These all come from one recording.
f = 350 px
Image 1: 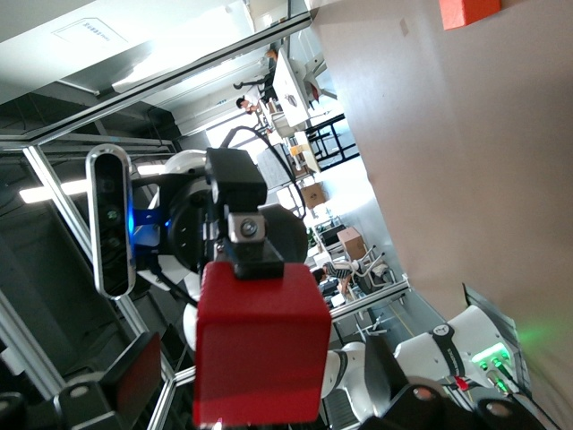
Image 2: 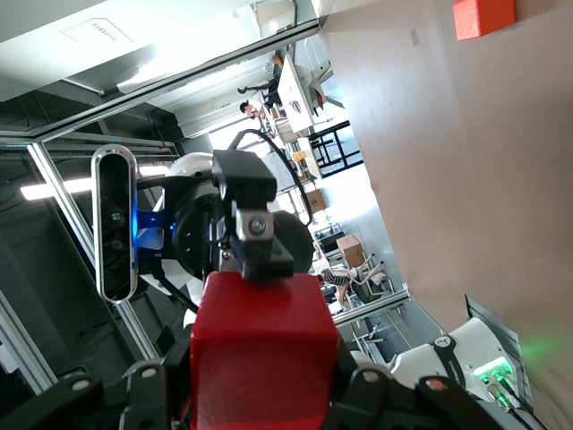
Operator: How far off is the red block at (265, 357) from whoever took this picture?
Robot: 0.114 meters.
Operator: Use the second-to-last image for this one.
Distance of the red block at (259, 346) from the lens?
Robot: 0.149 meters.
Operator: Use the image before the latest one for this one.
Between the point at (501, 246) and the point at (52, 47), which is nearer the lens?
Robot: The point at (501, 246).
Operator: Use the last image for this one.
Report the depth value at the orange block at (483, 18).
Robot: 0.418 meters.
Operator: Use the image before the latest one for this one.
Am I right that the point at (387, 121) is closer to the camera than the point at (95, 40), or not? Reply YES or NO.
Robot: YES.
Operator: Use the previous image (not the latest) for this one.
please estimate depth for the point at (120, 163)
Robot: 0.247 meters.
